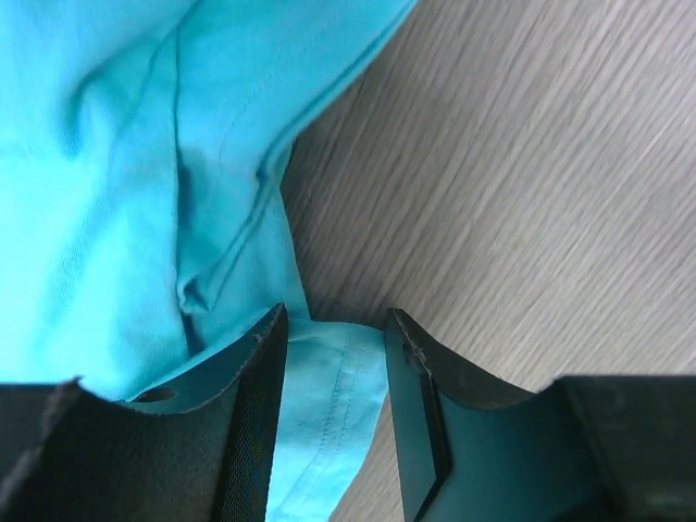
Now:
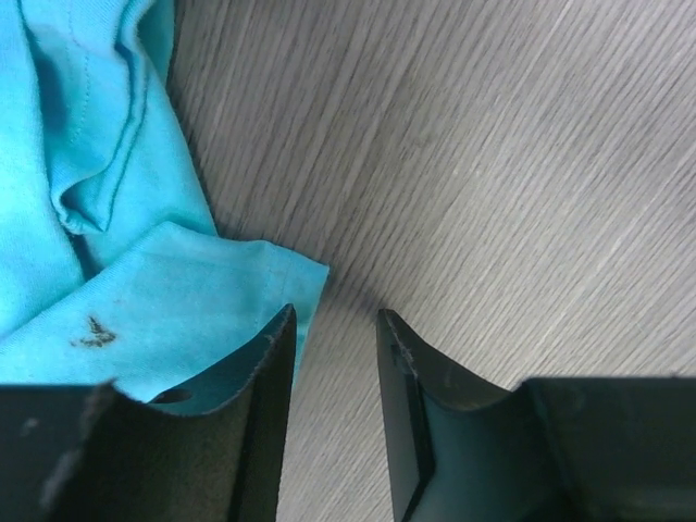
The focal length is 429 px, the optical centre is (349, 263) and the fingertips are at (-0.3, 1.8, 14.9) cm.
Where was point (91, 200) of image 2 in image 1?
[204, 283]
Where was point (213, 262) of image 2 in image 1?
[301, 338]
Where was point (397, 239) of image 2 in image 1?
[479, 331]
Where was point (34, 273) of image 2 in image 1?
[149, 346]
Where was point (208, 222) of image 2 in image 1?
[302, 307]
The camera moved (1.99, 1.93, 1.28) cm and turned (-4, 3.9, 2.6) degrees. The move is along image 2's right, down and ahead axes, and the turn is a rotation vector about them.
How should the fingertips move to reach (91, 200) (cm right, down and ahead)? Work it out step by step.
Same point in image 1: (204, 283)
Lens distortion: small
Corrected for the turn = (204, 283) rotated by (4, -3.9, -2.6) degrees = (171, 261)
Disparity in x = 171 - 91 = 80 px
Pixels from centre = 171 - 349 = -178 px
Depth = (focal length * move right - pixels from centre * move ahead) / disparity = (429 * 1.99 - (-178) * 1.28) / 80 = (853.71 - (-227.84)) / 80 = 1081.55 / 80 = 13.5 cm
Right of the camera = (x - centre x) * depth / focal length = (91 - 349) * 13.5 / 429 = -8.1 cm
Down from the camera = (y - centre y) * depth / focal length = (200 - 263) * 13.5 / 429 = -2.0 cm
Offset = (right, down, depth) - fingertips = (-8.1, -2.0, 13.5) - (-0.3, 1.8, 14.9) = (-7.8, -3.8, -1.4) cm
If I closed now, would that point be between the fingertips? no
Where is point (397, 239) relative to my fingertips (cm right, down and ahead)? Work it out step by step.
Same point in image 1: (479, 331)
Lens distortion: small
Corrected for the turn = (479, 331) rotated by (4, -3.9, -2.6) degrees = (449, 294)
Disparity in y = 294 - 239 = 55 px
Pixels from centre = 294 - 263 = 31 px
Depth = (focal length * move down - pixels from centre * move ahead) / disparity = (429 * 1.93 - 31 * 1.28) / 55 = (827.97 - 39.68) / 55 = 788.29 / 55 = 14.3 cm
Right of the camera = (x - centre x) * depth / focal length = (397 - 349) * 14.3 / 429 = 1.6 cm
Down from the camera = (y - centre y) * depth / focal length = (239 - 263) * 14.3 / 429 = -0.8 cm
Offset = (right, down, depth) - fingertips = (1.6, -0.8, 14.3) - (-0.3, 1.8, 14.9) = (1.9, -2.6, -0.6) cm
If I closed now, would that point be between the fingertips? no
